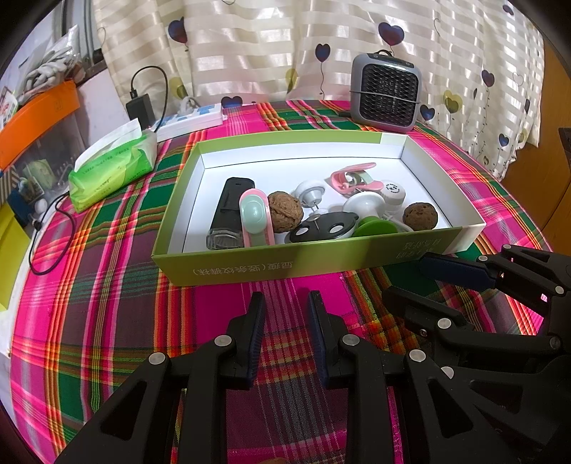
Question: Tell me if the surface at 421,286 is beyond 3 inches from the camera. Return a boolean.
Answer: True

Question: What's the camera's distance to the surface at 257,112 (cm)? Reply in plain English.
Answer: Seen from the camera, the surface at 257,112 lies at a depth of 37 centimeters.

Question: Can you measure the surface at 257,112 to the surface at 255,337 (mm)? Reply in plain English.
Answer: The distance from the surface at 257,112 to the surface at 255,337 is 410 millimeters.

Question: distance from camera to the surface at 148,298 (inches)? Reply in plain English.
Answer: The camera sees the surface at 148,298 at a depth of 5 inches.

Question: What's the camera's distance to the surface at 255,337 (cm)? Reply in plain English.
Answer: The camera is separated from the surface at 255,337 by 8 centimeters.

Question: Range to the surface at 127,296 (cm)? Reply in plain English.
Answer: Along the camera's viewing axis, the surface at 127,296 is 13 centimeters out.

